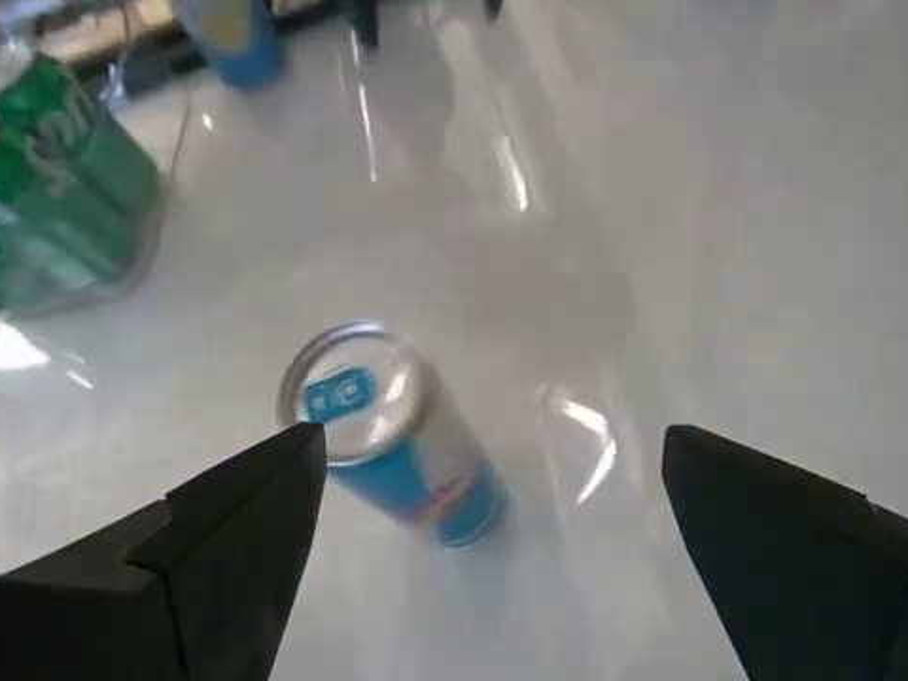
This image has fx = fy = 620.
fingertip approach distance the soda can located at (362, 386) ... 0.08 meters.
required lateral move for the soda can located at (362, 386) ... Left.
